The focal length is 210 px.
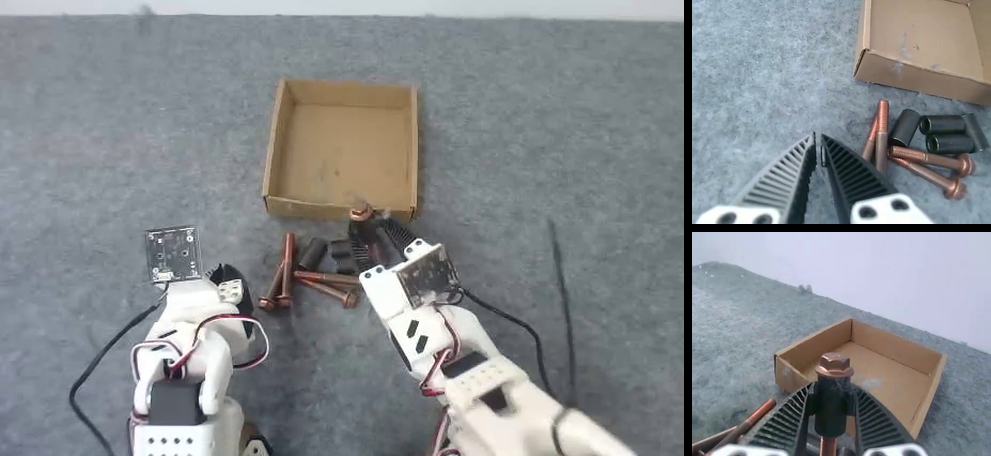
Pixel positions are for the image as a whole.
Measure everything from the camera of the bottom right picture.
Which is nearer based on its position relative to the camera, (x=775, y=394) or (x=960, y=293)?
(x=775, y=394)

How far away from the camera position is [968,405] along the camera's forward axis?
260 millimetres

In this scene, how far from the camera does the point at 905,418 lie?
0.752 feet

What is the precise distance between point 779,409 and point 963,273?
0.363m

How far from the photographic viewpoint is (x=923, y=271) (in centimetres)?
37.1

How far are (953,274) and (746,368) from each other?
34.8 cm

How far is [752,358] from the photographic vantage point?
0.283 metres

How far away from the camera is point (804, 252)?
474mm

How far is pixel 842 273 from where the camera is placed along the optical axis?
0.450 meters

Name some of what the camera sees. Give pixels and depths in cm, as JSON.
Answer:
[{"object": "black sleeve", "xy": [832, 402], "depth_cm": 11.1}, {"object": "white wall", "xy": [878, 269], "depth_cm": 40.8}]

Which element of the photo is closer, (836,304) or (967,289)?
(967,289)

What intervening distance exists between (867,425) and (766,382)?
195 mm

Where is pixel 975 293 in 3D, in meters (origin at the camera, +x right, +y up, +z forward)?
(0.214, 0.083, 0.348)

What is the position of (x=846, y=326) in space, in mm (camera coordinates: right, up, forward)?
(1, 28, 323)

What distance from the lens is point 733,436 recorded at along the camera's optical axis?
0.175 m

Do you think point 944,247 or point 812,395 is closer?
point 812,395

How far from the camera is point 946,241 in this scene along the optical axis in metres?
0.335

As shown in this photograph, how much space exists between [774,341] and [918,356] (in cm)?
21.2
